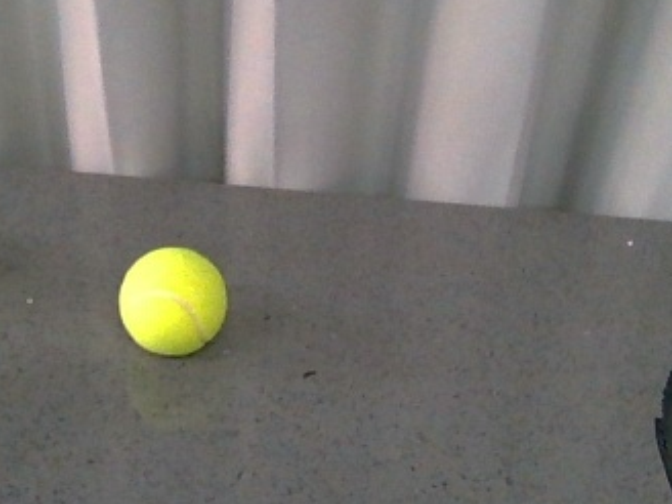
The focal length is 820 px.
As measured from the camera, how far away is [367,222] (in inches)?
26.90

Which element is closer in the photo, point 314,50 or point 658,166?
point 314,50

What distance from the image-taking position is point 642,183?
0.723 m

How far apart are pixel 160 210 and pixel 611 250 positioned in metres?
0.366

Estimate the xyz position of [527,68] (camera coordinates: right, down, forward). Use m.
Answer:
(0.149, -0.145, 0.652)

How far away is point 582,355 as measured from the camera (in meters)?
0.564

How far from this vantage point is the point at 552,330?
0.584m

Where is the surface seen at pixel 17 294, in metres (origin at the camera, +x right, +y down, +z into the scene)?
(-0.225, 0.030, 0.558)

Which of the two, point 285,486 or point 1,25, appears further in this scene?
point 1,25

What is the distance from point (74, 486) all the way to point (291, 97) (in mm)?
359

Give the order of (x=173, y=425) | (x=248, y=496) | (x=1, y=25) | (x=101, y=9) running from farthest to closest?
(x=1, y=25)
(x=101, y=9)
(x=173, y=425)
(x=248, y=496)

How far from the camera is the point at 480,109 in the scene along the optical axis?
680mm

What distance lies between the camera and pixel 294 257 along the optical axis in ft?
2.064

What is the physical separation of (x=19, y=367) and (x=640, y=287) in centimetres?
44.8

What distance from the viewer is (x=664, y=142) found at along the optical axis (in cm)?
69.6

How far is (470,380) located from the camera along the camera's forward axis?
0.532 metres

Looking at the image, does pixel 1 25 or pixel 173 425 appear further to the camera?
pixel 1 25

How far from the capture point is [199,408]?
1.596 ft

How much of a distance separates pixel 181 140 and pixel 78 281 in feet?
0.629

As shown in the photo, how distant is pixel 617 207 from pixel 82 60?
0.478 meters

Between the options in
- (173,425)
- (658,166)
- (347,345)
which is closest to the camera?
(173,425)

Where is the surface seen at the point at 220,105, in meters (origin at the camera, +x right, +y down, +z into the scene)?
(-0.100, -0.127, 0.692)

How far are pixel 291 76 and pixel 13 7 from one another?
24.4cm
